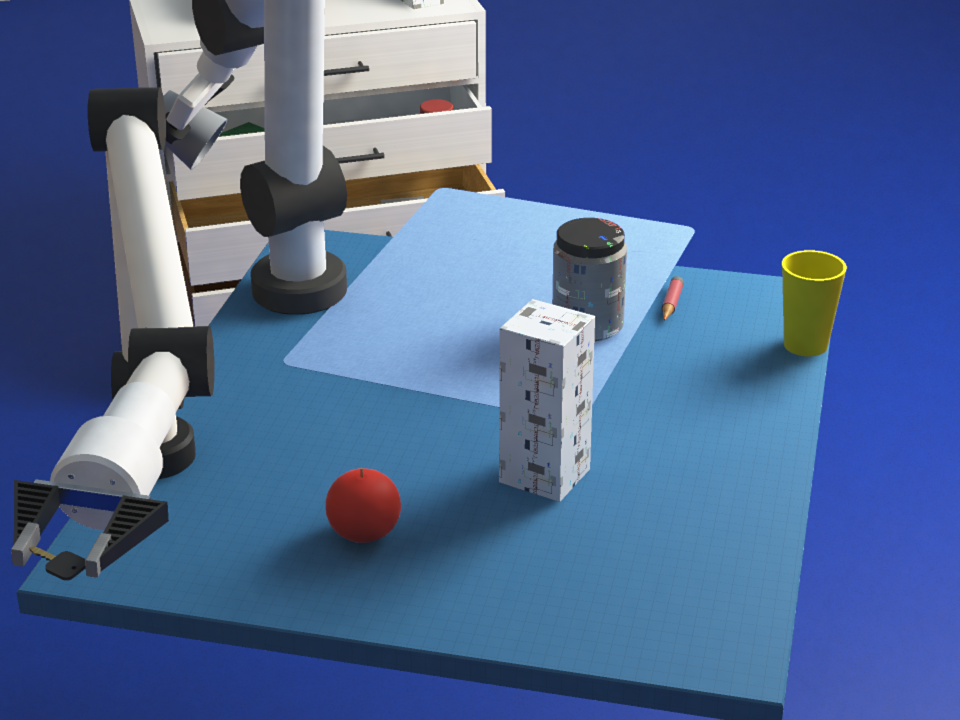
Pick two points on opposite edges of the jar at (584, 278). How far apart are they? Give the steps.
Physical size ≈ 8.4 cm
Edge pixels: (553, 278), (625, 279)
Size in the image = sqrt((625 - 553)^2 + (279 - 278)^2) = 72 px
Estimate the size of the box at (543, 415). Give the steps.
Physical size ≈ 20.3 cm
Edge pixels: (541, 495), (547, 303)
Size in the image = sqrt((547 - 541)^2 + (495 - 303)^2) = 192 px
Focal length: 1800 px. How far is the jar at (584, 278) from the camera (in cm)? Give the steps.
Depth = focal length * physical size / size in the image = 1800 * 8.4 / 72 = 210.0 cm
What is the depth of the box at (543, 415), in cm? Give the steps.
Depth = focal length * physical size / size in the image = 1800 * 20.3 / 192 = 190.3 cm
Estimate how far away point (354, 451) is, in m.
1.94
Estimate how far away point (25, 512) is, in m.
1.39
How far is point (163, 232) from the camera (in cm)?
166.2
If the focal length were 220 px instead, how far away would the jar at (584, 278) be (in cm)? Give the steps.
Depth = focal length * physical size / size in the image = 220 * 8.4 / 72 = 25.7 cm
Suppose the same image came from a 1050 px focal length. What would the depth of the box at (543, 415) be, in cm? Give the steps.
Depth = focal length * physical size / size in the image = 1050 * 20.3 / 192 = 111.0 cm
